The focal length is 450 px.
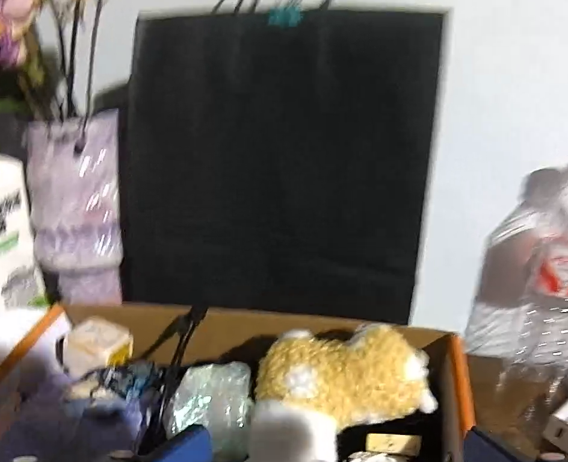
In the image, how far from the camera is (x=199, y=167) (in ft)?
1.155

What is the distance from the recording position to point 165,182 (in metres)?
0.361

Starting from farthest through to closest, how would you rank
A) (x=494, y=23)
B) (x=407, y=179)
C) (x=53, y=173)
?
(x=53, y=173) → (x=494, y=23) → (x=407, y=179)

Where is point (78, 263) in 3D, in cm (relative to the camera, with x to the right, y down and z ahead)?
(-19.8, 2.3, 39.9)

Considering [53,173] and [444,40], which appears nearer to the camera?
[444,40]

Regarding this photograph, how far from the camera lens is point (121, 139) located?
39.3 cm

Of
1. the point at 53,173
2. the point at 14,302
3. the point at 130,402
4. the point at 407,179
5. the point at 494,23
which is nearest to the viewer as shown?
the point at 130,402

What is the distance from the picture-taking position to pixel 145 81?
0.341 m

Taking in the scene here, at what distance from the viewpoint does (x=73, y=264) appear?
39.8 centimetres

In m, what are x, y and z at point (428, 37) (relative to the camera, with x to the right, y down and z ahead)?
(0.089, -0.132, 0.266)

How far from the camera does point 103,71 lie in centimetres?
45.4

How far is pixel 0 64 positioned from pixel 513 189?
1.509 feet

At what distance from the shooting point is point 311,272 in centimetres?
34.5

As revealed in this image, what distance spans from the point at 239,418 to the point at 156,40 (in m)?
0.289

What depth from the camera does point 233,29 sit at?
32.3 centimetres

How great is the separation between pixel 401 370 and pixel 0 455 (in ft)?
0.815

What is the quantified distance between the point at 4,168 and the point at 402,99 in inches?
14.56

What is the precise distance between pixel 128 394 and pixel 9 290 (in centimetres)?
24.0

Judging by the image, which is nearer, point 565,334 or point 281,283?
point 281,283

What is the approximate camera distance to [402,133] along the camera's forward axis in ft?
0.956

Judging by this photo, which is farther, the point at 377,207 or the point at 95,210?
the point at 95,210

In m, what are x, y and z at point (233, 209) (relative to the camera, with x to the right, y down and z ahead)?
(-0.040, -0.017, 0.354)

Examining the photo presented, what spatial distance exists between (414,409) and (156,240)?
0.253 metres
